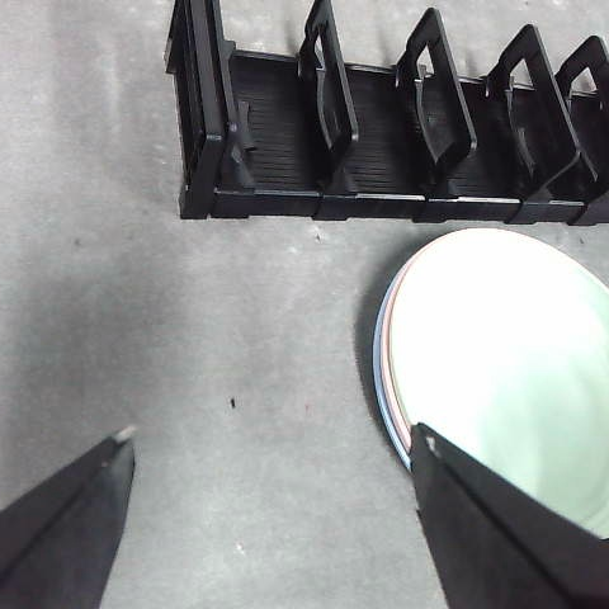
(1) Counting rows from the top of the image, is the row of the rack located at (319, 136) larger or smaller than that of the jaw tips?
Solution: smaller
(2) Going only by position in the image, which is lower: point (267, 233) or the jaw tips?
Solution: the jaw tips
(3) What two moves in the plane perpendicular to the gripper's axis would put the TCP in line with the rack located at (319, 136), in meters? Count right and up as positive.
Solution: 0.029, 0.042
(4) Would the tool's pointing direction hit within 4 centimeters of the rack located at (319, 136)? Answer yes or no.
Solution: no
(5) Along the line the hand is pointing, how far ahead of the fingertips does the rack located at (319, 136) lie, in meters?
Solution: 0.290
